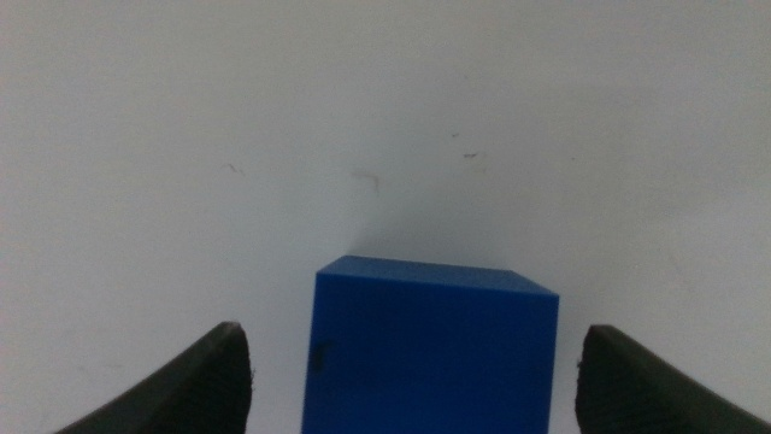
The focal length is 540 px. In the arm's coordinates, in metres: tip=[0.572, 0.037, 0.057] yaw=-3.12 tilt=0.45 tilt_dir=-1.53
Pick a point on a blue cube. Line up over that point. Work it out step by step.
Blue cube: pixel (435, 333)
Going straight down, the gripper lands at: (411, 366)
Gap right in the picture ≈ 0.005 m
Gap up in the picture ≈ 0.008 m
Picture right, in the arm's axes = (cos(yaw), sin(yaw)) = (cos(-3.12), sin(-3.12)) = (-1.000, -0.022)
Picture up, in the arm's axes = (-sin(yaw), cos(yaw)) = (0.022, -1.000)
Move = gap right × picture right + gap up × picture up = 0.005 × (-1.000, -0.022) + 0.008 × (0.022, -1.000) = (-0.005, -0.008) m
New position = tip + move = (0.572, 0.037) + (-0.005, -0.008) = (0.567, 0.029) m
Length of the move = √((-0.005)² + (-0.008)²) = 0.009 m
Lined up already (within 0.02 m)? 0.009 < 0.02, so yes
